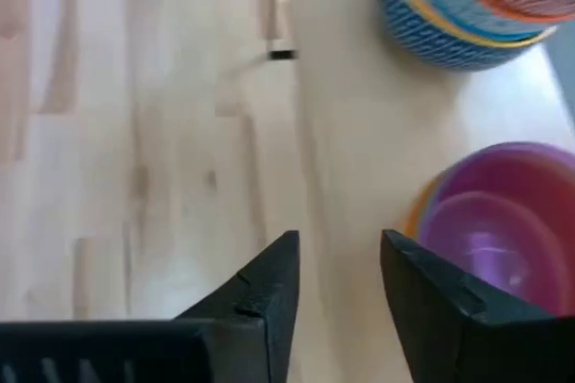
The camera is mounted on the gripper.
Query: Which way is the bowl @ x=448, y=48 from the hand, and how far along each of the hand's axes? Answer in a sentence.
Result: Measured from the fingertips in the gripper frame, the bowl @ x=448, y=48 lies 0.065 m right, 0.063 m up and 0.117 m forward.
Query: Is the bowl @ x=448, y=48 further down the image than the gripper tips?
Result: No.
